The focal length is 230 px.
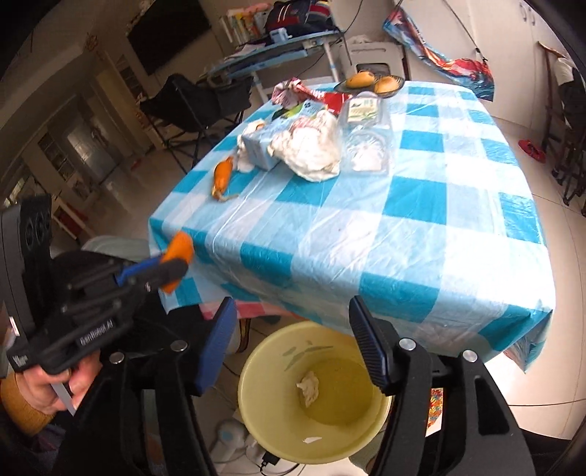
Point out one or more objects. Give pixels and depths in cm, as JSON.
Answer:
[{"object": "crumpled tissue", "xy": [308, 388], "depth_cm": 42.8}, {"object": "yellow bin", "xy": [256, 370], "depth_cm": 32.1}]

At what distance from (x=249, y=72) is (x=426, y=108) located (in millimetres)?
1184

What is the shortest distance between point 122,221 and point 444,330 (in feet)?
7.303

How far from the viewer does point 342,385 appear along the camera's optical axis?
0.427 meters

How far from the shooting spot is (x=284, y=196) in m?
0.229

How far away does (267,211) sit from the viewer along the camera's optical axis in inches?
8.72

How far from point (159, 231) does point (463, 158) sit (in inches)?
16.10

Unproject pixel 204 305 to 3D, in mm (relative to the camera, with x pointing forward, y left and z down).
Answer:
(409, 174, 118)

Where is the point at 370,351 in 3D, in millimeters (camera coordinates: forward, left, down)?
(75, -29, 40)

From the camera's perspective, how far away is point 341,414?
38.7 cm

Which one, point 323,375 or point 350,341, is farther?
point 323,375

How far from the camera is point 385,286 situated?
0.457ft

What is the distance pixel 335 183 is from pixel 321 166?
0.075 ft

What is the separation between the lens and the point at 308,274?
6.63 inches

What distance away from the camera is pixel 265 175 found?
26.8 cm

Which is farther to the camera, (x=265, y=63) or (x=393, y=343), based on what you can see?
(x=265, y=63)

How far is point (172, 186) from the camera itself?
4.860 feet

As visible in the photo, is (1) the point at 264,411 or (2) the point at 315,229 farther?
(1) the point at 264,411
